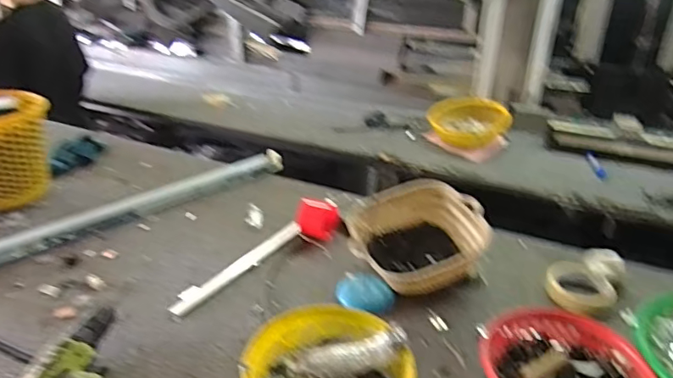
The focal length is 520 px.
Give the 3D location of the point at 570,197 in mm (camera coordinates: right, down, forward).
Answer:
(663, 23, 1464)

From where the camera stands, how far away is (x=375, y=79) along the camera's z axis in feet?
7.015

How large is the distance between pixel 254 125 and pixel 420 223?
0.986m

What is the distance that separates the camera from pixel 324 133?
1.778m

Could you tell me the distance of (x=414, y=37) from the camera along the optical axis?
1.999 m

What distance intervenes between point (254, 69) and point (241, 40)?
5.79 inches

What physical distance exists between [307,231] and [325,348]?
1.128 feet

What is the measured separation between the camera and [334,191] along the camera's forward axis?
3.830 ft

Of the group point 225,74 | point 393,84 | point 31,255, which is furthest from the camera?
point 225,74

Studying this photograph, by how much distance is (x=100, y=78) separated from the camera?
2162mm

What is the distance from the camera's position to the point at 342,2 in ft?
6.769

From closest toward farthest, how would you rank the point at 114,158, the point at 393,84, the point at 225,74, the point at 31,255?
1. the point at 31,255
2. the point at 114,158
3. the point at 393,84
4. the point at 225,74

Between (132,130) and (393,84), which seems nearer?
(393,84)

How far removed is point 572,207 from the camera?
1423 millimetres

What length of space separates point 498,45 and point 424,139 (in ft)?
1.411

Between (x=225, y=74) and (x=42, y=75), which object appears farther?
(x=225, y=74)

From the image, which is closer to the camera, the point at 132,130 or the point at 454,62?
the point at 454,62

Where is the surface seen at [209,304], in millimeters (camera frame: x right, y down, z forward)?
(-202, 184, 823)

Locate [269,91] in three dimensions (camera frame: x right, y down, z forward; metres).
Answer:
(-0.307, -0.447, 2.384)

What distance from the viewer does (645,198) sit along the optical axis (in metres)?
1.465

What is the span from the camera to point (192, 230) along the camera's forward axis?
1.019 m

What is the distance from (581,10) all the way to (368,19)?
0.770m

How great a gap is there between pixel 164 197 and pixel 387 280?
1.837ft
